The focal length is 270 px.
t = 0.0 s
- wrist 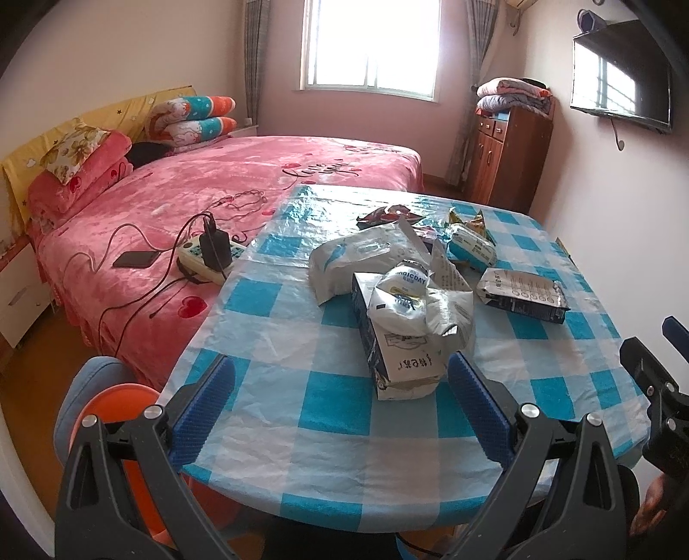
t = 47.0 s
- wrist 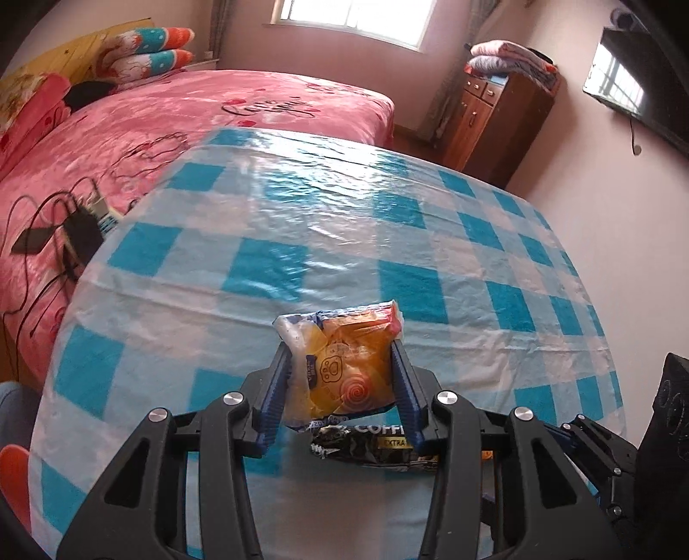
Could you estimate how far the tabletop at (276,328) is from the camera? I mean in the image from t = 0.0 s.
About 10.3 inches from the camera.

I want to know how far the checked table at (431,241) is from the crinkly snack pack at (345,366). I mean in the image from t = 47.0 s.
Roughly 7.2 inches in a straight line.

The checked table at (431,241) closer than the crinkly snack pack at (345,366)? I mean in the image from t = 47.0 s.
No.

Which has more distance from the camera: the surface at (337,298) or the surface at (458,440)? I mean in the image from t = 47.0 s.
The surface at (337,298) is farther.

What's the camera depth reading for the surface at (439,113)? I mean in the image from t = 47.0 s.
It's about 74.6 inches away.

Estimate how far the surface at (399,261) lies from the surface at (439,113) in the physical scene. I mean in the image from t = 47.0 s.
Somewhere around 93.8 inches.

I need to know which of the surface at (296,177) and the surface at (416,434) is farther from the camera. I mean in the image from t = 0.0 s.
It would be the surface at (296,177).

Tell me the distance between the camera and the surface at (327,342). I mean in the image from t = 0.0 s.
Maybe 9.8 inches.

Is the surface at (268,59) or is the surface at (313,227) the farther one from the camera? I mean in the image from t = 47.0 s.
The surface at (268,59) is the more distant one.

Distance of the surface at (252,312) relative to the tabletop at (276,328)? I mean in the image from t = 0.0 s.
Around 1.4 inches.

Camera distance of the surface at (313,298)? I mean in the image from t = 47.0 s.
7.1 inches.

